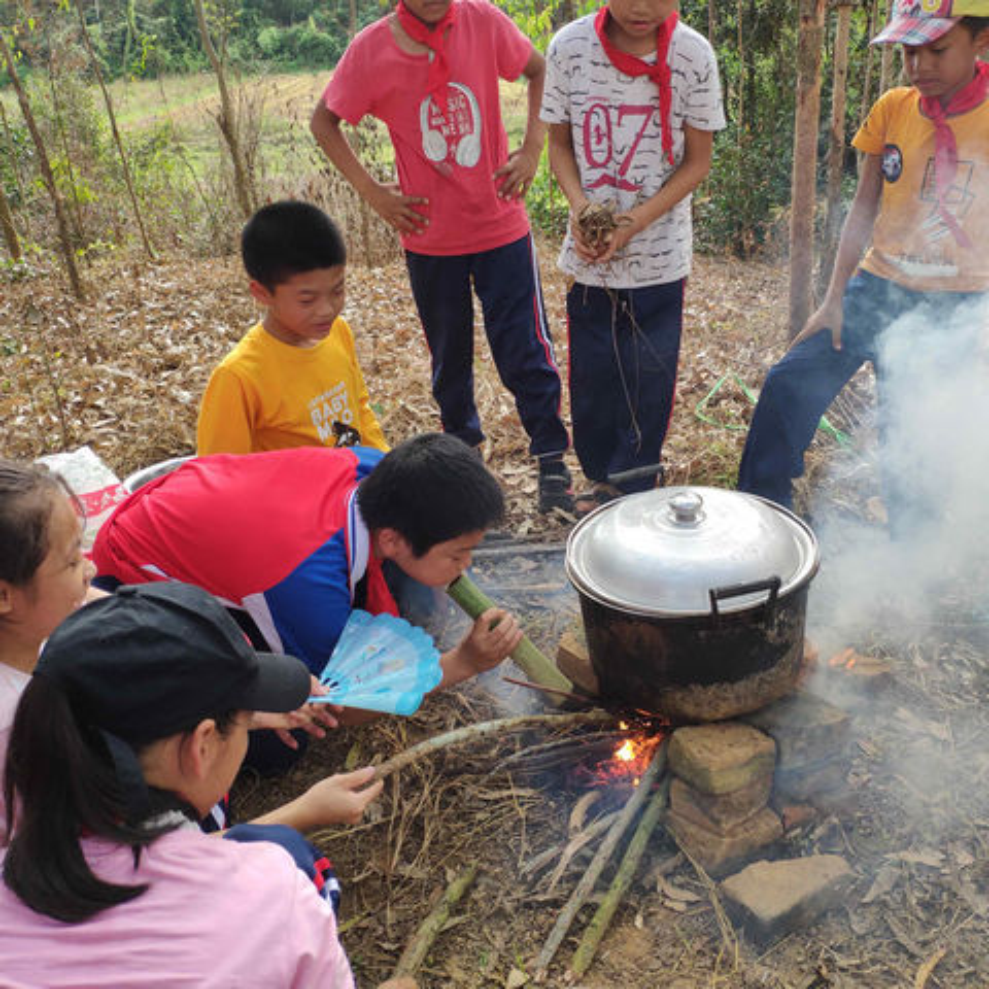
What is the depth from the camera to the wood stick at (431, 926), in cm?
240.6
